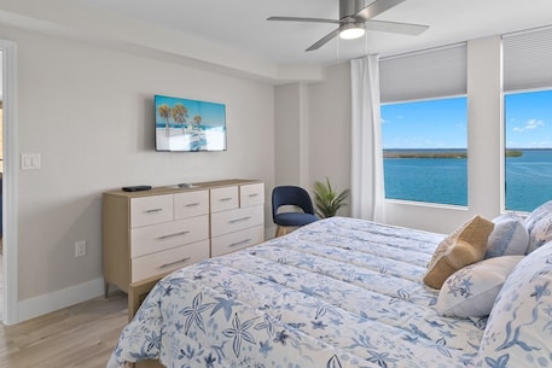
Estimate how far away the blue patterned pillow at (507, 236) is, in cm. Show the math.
Endpoints: (507, 212), (507, 255)
Actual span ~ 20.0 cm
Apparent span = 255 - 212 = 43 px
Focal length ~ 330 px
Depth = focal length * actual span / apparent span = 330 * 20.0 / 43 = 153.5 cm
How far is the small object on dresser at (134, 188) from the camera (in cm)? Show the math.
Endpoints: (121, 190), (152, 187)
Actual span ~ 29.5 cm
Apparent span = sqrt((152 - 121)**2 + (190 - 187)**2) = 31 px
Depth = focal length * actual span / apparent span = 330 * 29.5 / 31 = 314.0 cm
